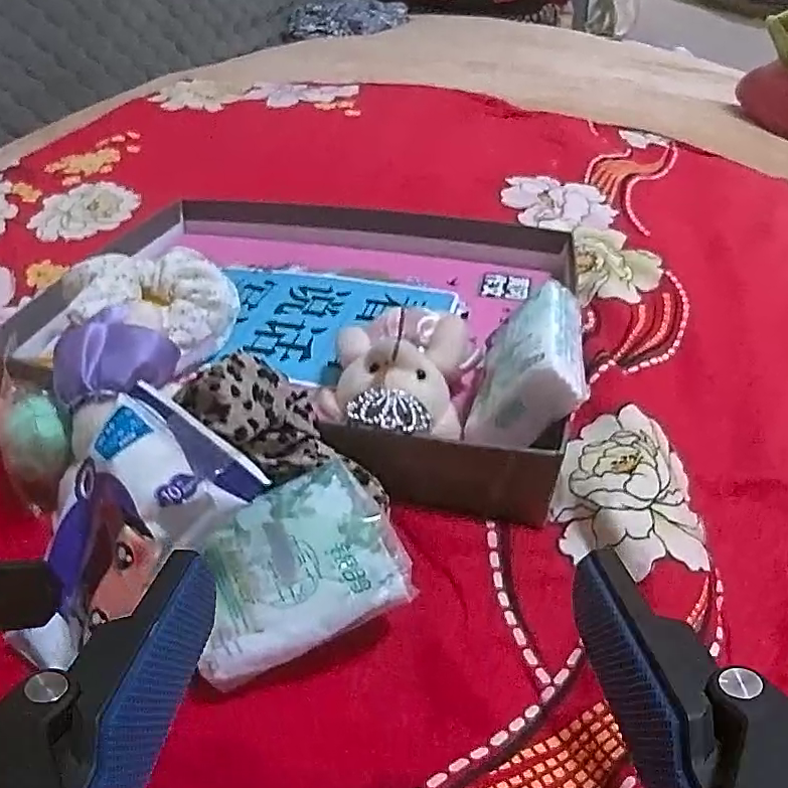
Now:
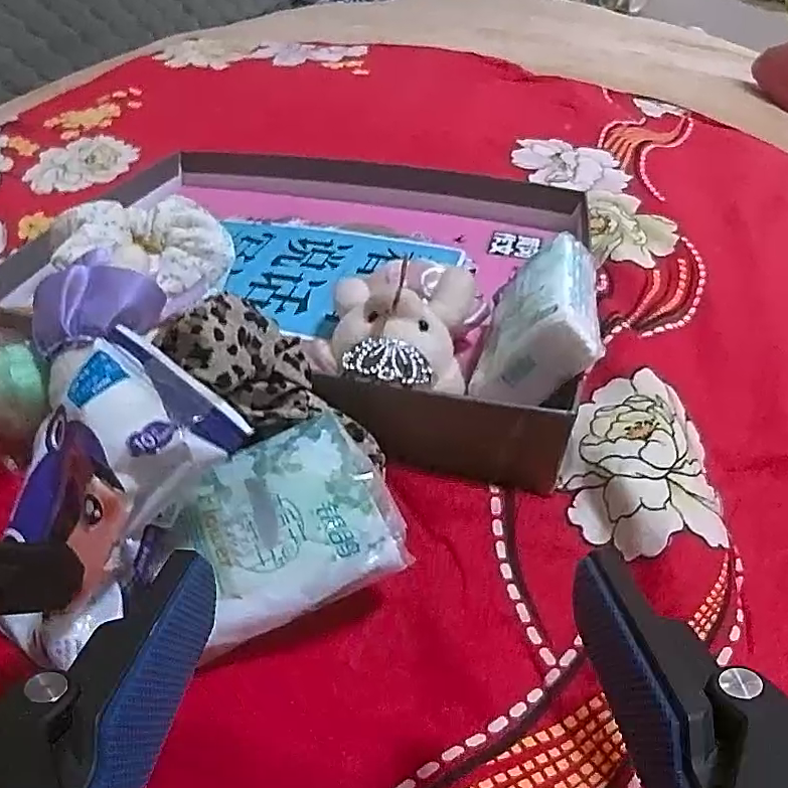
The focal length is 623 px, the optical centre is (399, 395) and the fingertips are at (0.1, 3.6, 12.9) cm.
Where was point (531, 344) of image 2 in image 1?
[521, 390]
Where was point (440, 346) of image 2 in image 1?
[436, 393]
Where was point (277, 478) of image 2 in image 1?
[292, 522]
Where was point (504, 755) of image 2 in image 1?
[505, 765]
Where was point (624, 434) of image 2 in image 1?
[610, 468]
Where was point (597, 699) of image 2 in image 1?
[589, 713]
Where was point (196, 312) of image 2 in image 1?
[214, 371]
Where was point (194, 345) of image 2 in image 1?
[213, 402]
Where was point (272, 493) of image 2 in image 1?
[288, 535]
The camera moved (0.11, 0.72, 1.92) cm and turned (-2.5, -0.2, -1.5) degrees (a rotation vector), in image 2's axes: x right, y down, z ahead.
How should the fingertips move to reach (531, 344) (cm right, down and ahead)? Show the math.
In image 1: (521, 390)
Lens distortion: small
With the camera's turn undone = (521, 390) rotated by (2.5, 0.2, 1.5) degrees = (524, 366)
Disparity in y = 366 - 344 = 22 px
Pixels from centre = 366 - 395 = -29 px
Depth = (focal length · move down - pixels from centre · move ahead) / disparity = (623 · 0.72 - (-29) · 1.92) / 22 = (448.56 - (-55.68)) / 22 = 504.24 / 22 = 22.9 cm
Right of the camera = (x - centre x) · depth / focal length = (531 - 399) · 22.9 / 623 = 4.9 cm
Down from the camera = (y - centre y) · depth / focal length = (344 - 395) · 22.9 / 623 = -1.9 cm
Offset = (right, down, depth) - fingertips = (4.9, -1.9, 22.9) - (0.1, 3.6, 12.9) = (4.8, -5.5, 10.0) cm
Between the fingers? no
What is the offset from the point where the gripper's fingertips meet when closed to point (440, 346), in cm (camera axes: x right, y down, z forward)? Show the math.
In image 1: (436, 393)
Lens distortion: small
With the camera's turn undone = (436, 393) rotated by (2.5, 0.2, 1.5) degrees = (439, 367)
Disparity in y = 367 - 346 = 21 px
Pixels from centre = 367 - 395 = -28 px
Depth = (focal length · move down - pixels from centre · move ahead) / disparity = (623 · 0.72 - (-28) · 1.92) / 21 = (448.56 - (-53.76)) / 21 = 502.32 / 21 = 23.9 cm
Right of the camera = (x - centre x) · depth / focal length = (440 - 399) · 23.9 / 623 = 1.6 cm
Down from the camera = (y - centre y) · depth / focal length = (346 - 395) · 23.9 / 623 = -1.9 cm
Offset = (right, down, depth) - fingertips = (1.6, -1.9, 23.9) - (0.1, 3.6, 12.9) = (1.5, -5.5, 11.0) cm
Between the fingers? no
